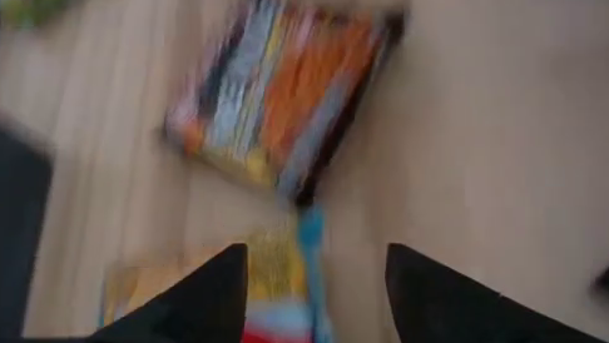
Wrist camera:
depth reading for the spot at <536, 155>:
191 mm
the spot at <543, 15> ↔ the spot at <356, 158> distance:
120 mm
blue-edged packet position in the image:
<283, 323>
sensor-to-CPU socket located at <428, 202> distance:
can't see any CPU socket
